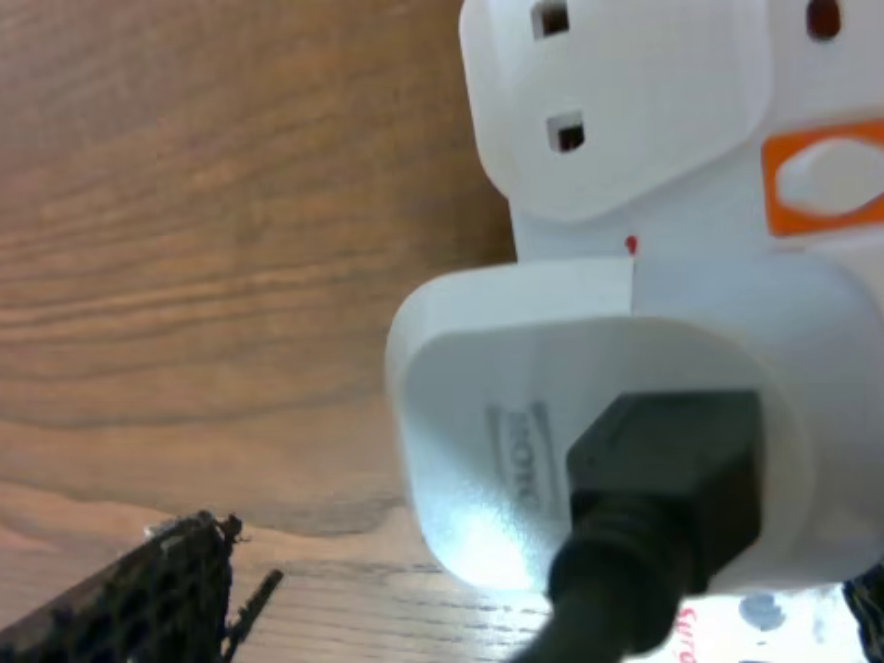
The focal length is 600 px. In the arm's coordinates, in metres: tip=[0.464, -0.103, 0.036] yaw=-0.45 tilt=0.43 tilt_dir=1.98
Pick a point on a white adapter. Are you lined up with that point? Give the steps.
White adapter: pixel (697, 127)
Going straight down, the gripper lands at: (503, 547)
Error right in the picture ≈ 0.025 m
Error up in the picture ≈ 0.065 m
Picture right, in the arm's axes = (cos(yaw), sin(yaw)) = (cos(-0.45), sin(-0.45)) = (0.900, -0.435)
Picture up, in the arm's axes = (-sin(yaw), cos(yaw)) = (0.435, 0.900)
Move = error right × picture right + error up × picture up = 0.025 × (0.900, -0.435) + 0.065 × (0.435, 0.900) = (0.051, 0.048) m
New position = tip + move = (0.464, -0.103) + (0.051, 0.048) = (0.515, -0.055) m
Distance to move = √(0.051² + 0.048²) = 0.070 m
Lined up (within 0.02 m)? 0.070 ≥ 0.02, so no
